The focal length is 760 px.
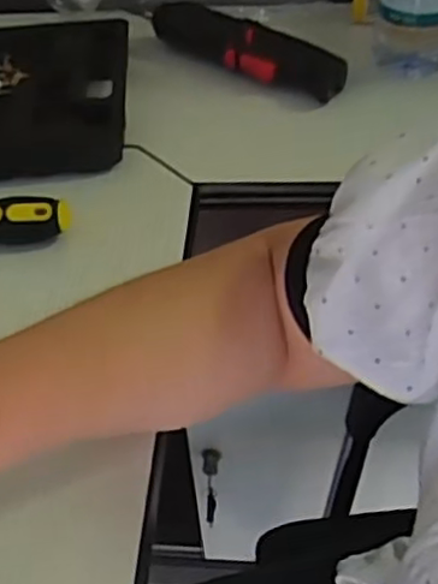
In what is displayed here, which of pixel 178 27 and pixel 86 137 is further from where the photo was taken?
pixel 178 27

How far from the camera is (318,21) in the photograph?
2.365 ft

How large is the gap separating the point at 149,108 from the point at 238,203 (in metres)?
0.127

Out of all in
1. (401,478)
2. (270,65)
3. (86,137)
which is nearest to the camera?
(86,137)

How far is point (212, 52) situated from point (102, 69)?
3.85 inches

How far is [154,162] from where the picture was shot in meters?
0.574

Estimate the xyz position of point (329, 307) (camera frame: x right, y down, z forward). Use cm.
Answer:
(4.9, 0.7, 34.5)

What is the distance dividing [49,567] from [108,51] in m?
0.467

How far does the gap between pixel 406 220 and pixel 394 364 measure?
0.065m

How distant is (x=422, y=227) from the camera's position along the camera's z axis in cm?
33.6

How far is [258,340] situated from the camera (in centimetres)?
39.5

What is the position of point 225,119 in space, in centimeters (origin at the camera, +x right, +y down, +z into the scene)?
(0.5, -13.9, 61.0)

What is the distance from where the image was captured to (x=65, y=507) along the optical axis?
1.228ft

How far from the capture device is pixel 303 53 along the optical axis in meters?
0.625

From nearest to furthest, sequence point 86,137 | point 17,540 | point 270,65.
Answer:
1. point 17,540
2. point 86,137
3. point 270,65

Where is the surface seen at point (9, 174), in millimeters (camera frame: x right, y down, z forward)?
(-158, -89, 563)

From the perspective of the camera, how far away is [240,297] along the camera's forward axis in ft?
1.279

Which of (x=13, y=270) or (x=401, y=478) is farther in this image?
(x=401, y=478)

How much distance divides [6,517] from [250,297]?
16.3cm

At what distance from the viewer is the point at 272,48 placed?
62.8 centimetres

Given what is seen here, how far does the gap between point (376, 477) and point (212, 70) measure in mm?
400

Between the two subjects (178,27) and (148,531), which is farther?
(178,27)

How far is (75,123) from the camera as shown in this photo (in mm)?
578
